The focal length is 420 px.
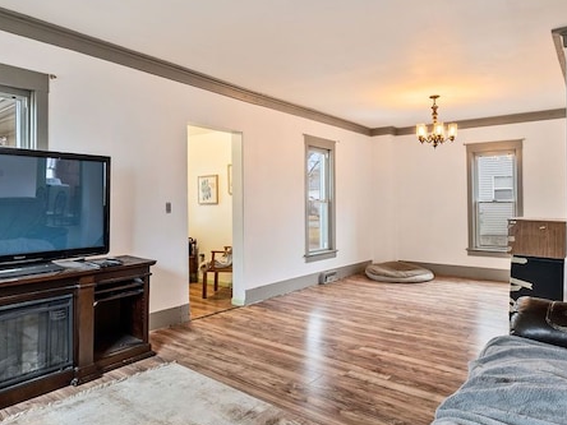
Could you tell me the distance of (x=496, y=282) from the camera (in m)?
6.18

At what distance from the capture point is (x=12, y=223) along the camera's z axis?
8.85 feet

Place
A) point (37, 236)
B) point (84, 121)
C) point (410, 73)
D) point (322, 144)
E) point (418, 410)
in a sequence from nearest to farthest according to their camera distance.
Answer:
point (418, 410) < point (37, 236) < point (84, 121) < point (410, 73) < point (322, 144)

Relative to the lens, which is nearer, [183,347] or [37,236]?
[37,236]

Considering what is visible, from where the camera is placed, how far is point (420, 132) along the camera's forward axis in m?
5.13

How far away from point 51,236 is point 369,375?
2.36 m

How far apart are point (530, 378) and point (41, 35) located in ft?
12.0

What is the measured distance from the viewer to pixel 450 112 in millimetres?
6104

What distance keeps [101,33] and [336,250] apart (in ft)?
14.2

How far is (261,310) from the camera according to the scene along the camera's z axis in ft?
15.3

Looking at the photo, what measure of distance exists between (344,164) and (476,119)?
2.17m

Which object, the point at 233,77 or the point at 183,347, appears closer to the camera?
the point at 183,347

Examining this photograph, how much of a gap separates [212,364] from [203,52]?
8.47ft

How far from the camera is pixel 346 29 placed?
10.5ft

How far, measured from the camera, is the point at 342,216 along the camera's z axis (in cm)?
661

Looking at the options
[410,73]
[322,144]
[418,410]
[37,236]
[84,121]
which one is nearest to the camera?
[418,410]

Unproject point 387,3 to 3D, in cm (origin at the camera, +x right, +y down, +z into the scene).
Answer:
(69, -138, 278)

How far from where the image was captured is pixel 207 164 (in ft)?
21.6

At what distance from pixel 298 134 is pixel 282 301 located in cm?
224

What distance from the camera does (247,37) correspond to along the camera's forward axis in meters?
3.35

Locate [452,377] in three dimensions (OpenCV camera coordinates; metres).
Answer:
(1.15, 1.12, 2.83)

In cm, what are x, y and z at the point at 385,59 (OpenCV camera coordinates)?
(93, -140, 383)

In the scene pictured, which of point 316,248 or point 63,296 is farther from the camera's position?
point 316,248
